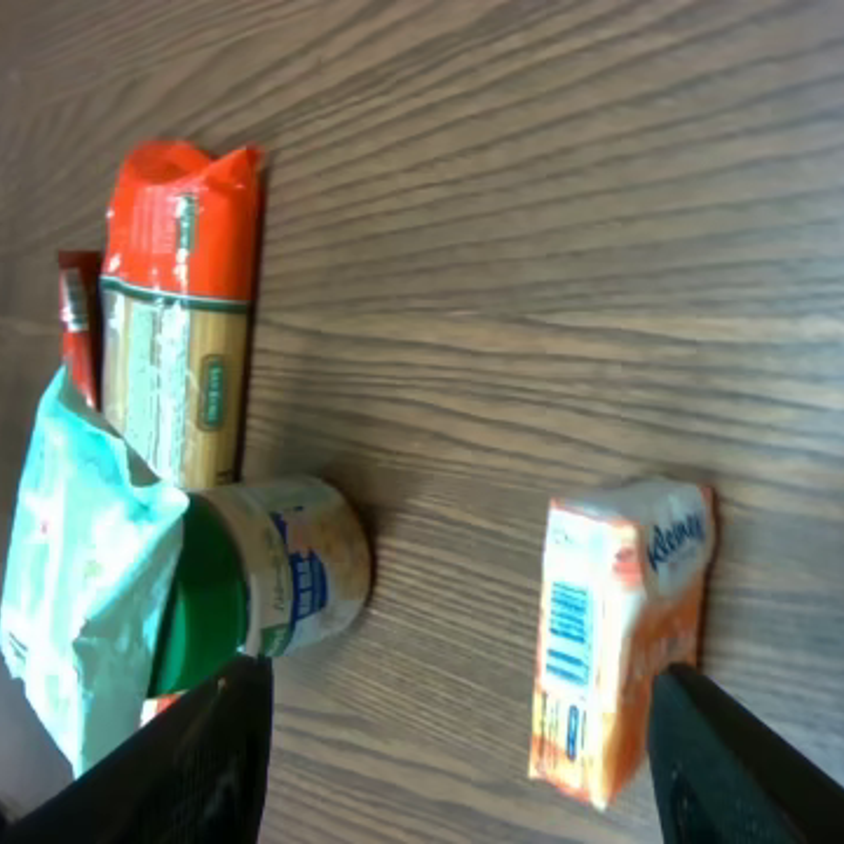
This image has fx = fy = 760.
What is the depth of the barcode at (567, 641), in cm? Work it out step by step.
Real size ≈ 2.4 cm
Edge pixels: (567, 584), (567, 681)
Size in the image = 681 − 584 = 97 px
Depth = focal length × real size ÷ size in the image = 760 × 2.4 ÷ 97 = 18.8 cm
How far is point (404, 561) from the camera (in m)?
0.288
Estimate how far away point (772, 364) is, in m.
0.201
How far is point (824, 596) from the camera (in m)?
0.197
